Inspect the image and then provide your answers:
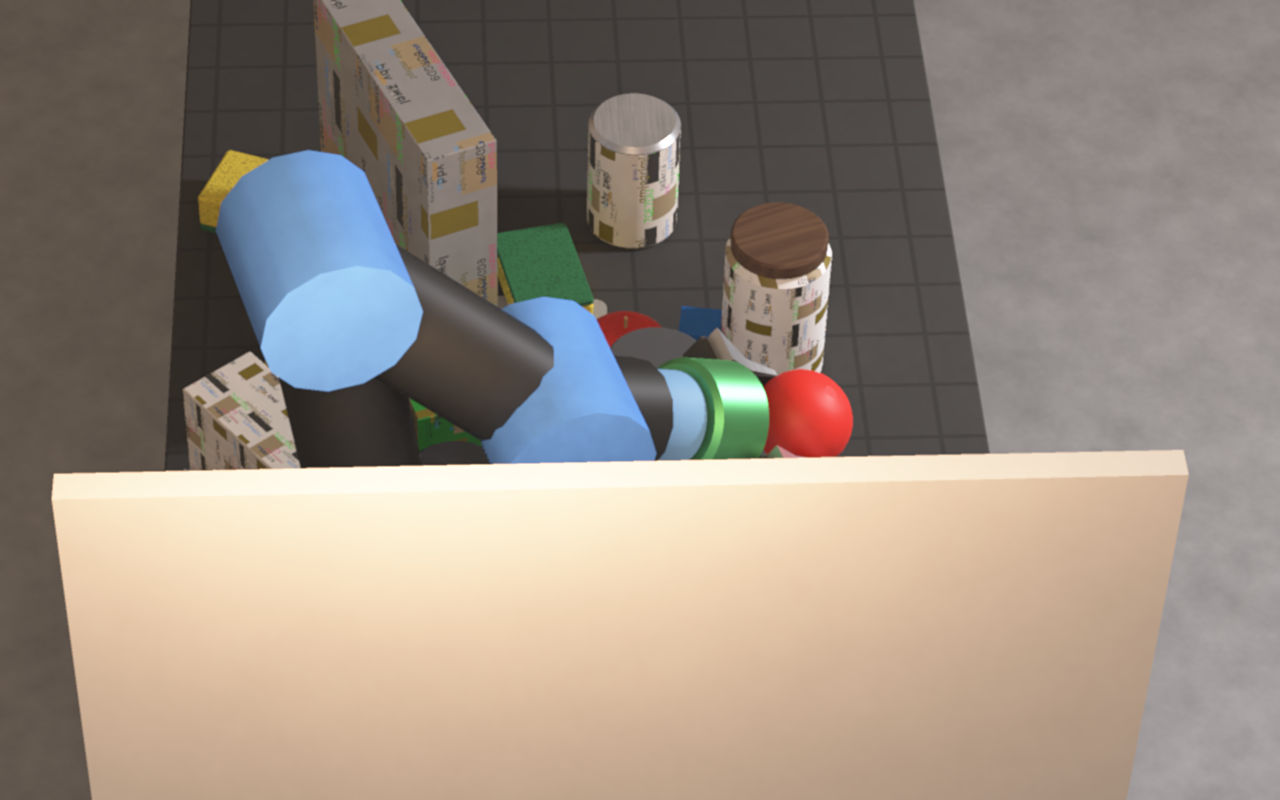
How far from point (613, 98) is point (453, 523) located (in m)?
0.879

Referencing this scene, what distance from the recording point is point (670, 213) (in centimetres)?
293.5

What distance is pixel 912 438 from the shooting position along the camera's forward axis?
9.189 feet

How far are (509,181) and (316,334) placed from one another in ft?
2.817

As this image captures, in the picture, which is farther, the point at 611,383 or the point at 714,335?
the point at 714,335

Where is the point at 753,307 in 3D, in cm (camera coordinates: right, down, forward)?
(8.7, -7.1, 276.0)

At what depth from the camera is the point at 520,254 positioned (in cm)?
289.6

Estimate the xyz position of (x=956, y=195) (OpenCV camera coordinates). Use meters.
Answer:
(0.350, -0.226, 3.989)

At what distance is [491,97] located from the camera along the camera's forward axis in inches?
121.08

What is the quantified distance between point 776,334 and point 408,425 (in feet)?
1.806

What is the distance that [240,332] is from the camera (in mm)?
2866

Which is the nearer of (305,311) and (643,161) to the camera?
(305,311)

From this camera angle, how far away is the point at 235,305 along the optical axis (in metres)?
2.888

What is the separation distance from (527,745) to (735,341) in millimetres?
632

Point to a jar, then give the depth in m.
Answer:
[777, 286], 2.740 m

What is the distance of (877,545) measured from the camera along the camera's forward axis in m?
2.126

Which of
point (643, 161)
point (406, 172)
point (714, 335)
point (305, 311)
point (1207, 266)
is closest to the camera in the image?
point (305, 311)

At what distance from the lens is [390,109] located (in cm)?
266.3
